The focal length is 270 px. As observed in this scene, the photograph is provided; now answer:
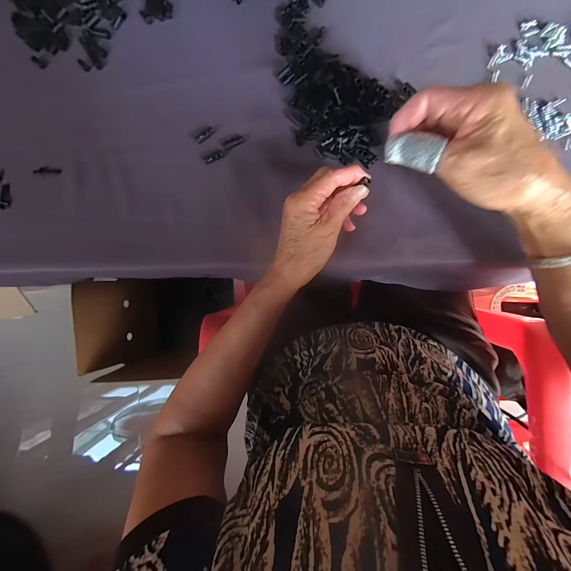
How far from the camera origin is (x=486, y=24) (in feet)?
0.967

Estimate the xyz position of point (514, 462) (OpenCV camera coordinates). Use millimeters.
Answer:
(177, 137, 210)

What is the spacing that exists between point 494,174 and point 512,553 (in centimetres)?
23.4

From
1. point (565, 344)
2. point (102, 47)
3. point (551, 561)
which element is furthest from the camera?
point (102, 47)

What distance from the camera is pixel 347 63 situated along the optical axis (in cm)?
31.6

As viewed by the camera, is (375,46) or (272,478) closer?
(272,478)

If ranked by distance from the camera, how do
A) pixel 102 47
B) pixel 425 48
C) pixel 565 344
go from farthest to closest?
pixel 102 47, pixel 425 48, pixel 565 344

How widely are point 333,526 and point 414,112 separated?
0.298 metres

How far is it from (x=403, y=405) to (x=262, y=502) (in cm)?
14.9

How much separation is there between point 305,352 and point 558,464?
11.99 inches

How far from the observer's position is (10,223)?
385mm

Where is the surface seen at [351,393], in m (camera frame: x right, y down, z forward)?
(0.068, 0.110, 0.277)

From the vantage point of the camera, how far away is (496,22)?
29.4cm

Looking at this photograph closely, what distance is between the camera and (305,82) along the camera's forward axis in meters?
0.318

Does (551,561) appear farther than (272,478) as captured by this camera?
No

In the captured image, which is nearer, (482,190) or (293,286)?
(482,190)

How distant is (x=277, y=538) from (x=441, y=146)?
0.963 feet

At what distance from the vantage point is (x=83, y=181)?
0.368m

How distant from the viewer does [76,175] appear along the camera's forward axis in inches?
14.48

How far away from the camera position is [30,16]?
36.6 centimetres

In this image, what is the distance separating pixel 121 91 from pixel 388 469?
50.2cm

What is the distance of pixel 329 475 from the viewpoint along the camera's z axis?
19.7cm

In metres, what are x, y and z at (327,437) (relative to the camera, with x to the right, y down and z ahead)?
(0.035, 0.127, 0.228)
